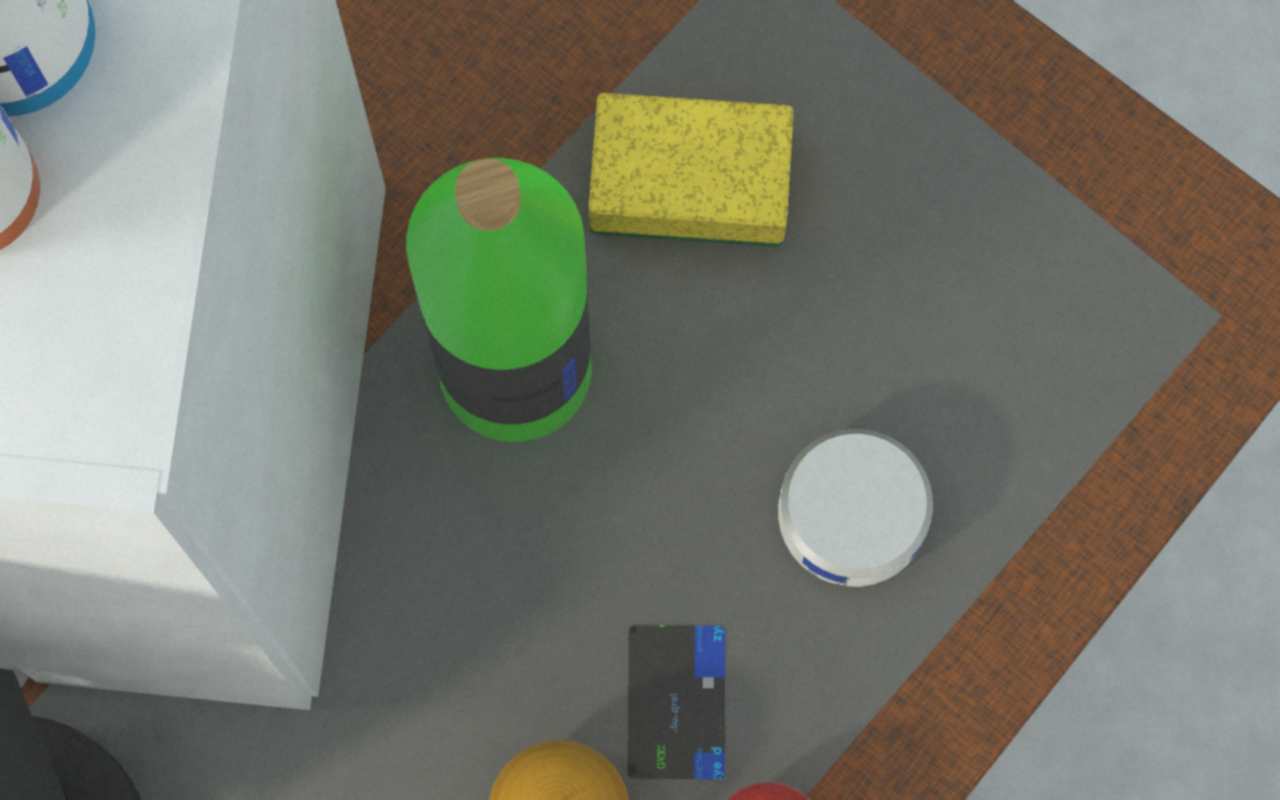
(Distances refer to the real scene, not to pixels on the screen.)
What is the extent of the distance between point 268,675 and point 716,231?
0.374 metres

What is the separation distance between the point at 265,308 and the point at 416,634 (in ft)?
1.189

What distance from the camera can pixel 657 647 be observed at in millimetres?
1521

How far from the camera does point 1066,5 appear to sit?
2.303 meters

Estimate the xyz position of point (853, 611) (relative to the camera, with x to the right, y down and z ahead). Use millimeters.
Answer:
(120, 119, 1527)

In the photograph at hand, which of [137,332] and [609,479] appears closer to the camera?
[137,332]

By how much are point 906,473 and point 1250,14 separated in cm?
94.7

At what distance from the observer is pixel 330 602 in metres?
1.528

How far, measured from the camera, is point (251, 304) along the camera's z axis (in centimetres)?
117.0

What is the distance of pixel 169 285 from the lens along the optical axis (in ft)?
3.423

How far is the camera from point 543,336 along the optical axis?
1366 millimetres

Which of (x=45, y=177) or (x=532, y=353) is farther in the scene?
(x=532, y=353)

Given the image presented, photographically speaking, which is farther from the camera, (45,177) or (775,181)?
(775,181)

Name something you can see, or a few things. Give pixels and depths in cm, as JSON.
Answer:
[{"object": "bottle", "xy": [503, 296], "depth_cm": 131.2}, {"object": "sponge", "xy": [690, 169], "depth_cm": 155.2}]

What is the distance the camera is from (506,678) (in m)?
1.517

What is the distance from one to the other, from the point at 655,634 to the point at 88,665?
0.314 m

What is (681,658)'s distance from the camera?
1519 millimetres

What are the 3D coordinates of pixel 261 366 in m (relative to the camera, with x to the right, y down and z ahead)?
(-0.169, -0.015, 1.212)
